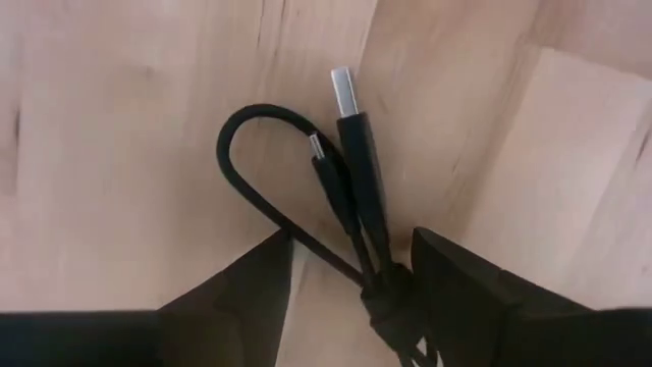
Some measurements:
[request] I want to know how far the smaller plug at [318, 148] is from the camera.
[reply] About 95 millimetres
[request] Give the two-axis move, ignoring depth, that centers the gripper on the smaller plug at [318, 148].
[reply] Left 12 millimetres, up 32 millimetres
